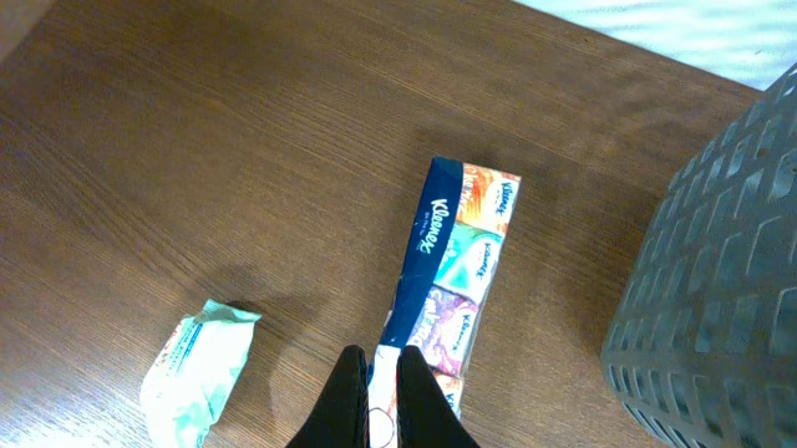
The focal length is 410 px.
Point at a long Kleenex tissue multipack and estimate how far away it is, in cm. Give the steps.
Pixel: (468, 194)
Edge pixels: (395, 298), (479, 320)
Size in pixels = sqrt((479 - 395)^2 + (320 - 298)^2) = 87 px
Actual size: about 6.3 cm
Distance from the camera = focal length * actual size / size in pixels = 410 * 6.3 / 87 = 29.7 cm
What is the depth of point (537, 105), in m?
0.398
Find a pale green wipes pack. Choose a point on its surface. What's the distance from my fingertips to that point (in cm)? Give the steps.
Where the fingertips would meet: at (395, 367), depth: about 9.5 cm
Pale green wipes pack: at (194, 371), depth: about 30.5 cm
Ahead = object depth - fingertip depth = 30.5 - 9.5 = 21.0 cm
Right of the fingertips: about -15.5 cm
Down from the fingertips: about 7.8 cm
Distance = sqrt(ahead^2 + right^2 + down^2) = sqrt(21.0^2 + (-15.5)^2 + 7.8^2) = 27.2 cm
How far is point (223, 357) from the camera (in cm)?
31.0
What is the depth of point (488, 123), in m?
0.395
